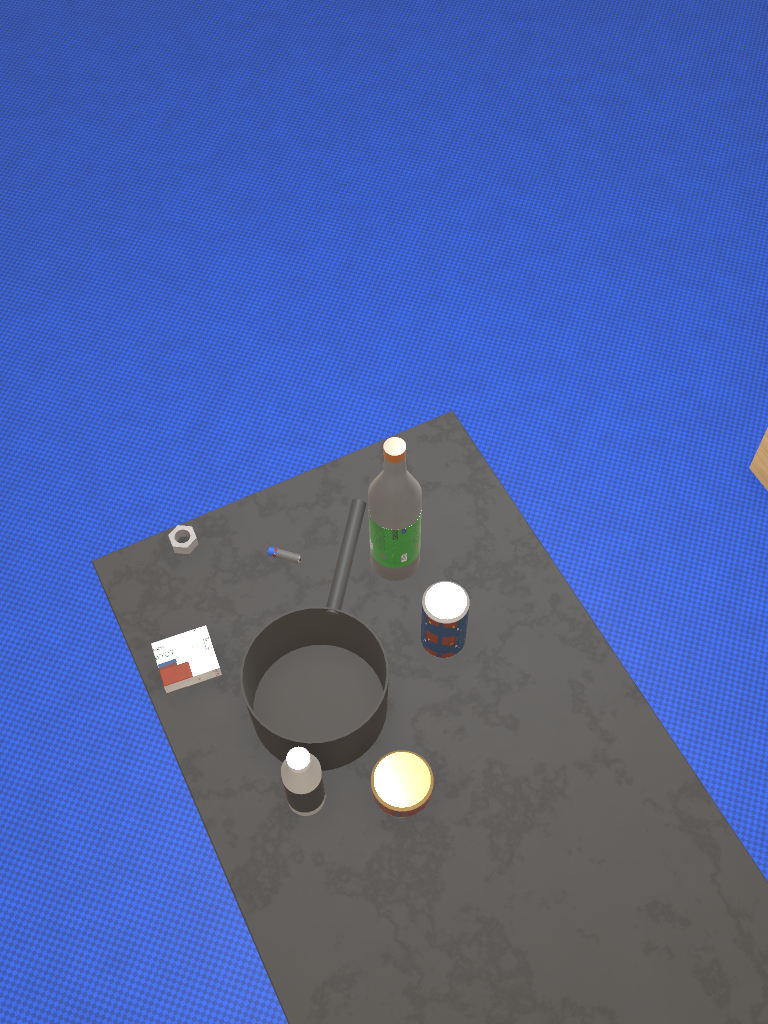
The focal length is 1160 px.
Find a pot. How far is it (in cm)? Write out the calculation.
Position in the image: (319, 674)
Endpoints: (248, 647), (372, 630)
Apparent size = sqrt((372 - 248)**2 + (647 - 630)**2) = 125 px
True size ~ 17.2 cm
Depth = focal length * true size / apparent size = 1160 * 17.2 / 125 = 159.6 cm
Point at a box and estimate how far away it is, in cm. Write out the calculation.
Position in the image: (186, 659)
Endpoints: (158, 668), (213, 650)
Apparent size = sqrt((213 - 158)**2 + (668 - 650)**2) = 58 px
True size ~ 8.2 cm
Depth = focal length * true size / apparent size = 1160 * 8.2 / 58 = 164.0 cm
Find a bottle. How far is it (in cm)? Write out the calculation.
Position in the image: (395, 516)
Endpoints: (368, 509), (421, 509)
Apparent size = 421 - 368 = 53 px
True size ~ 7.4 cm
Depth = focal length * true size / apparent size = 1160 * 7.4 / 53 = 162.0 cm
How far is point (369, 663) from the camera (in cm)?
168.7
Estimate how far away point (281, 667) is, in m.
1.691
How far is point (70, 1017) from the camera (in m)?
2.120
